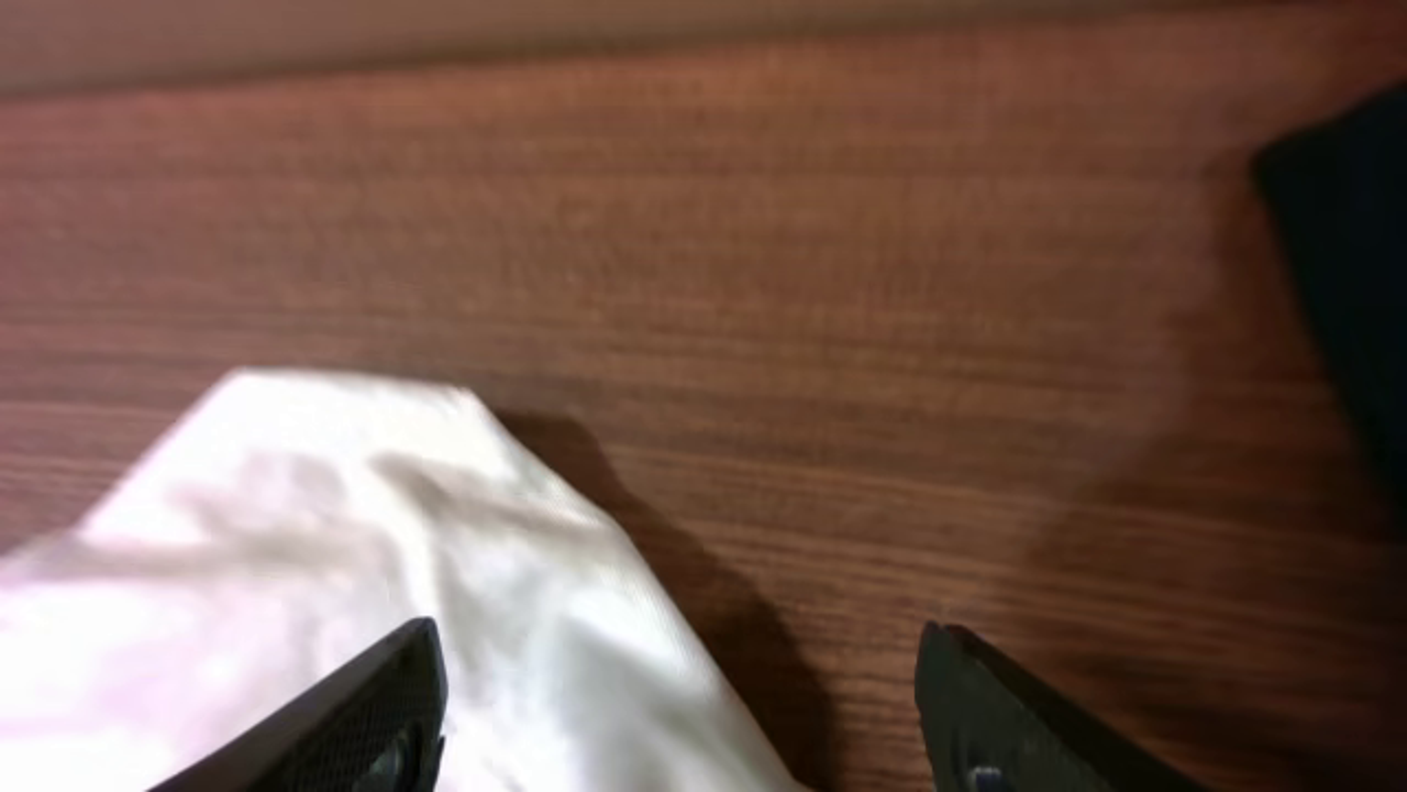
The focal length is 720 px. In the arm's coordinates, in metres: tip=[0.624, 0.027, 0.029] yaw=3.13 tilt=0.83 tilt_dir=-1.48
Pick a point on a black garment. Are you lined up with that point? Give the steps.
Black garment: at (1331, 174)
Spot straight below the gripper: (718, 665)
Offset right in the picture ≈ 0.111 m
Offset up in the picture ≈ 0.079 m
Picture right, in the arm's axes = (cos(yaw), sin(yaw)) = (cos(3.13), sin(3.13)) = (-1.000, 0.012)
Picture up, in the arm's axes = (-sin(yaw), cos(yaw)) = (-0.012, -1.000)
Move = offset right * picture right + offset up * picture up = 0.111 * (-1.000, 0.012) + 0.079 * (-0.012, -1.000) = (-0.112, -0.078) m
Target = tip + move = (0.624, 0.027) + (-0.112, -0.078) = (0.512, -0.051) m
Length of the move = sqrt((-0.112)^2 + (-0.078)^2) = 0.136 m
Lined up (within 0.02 m)? 0.136 >= 0.02, so no
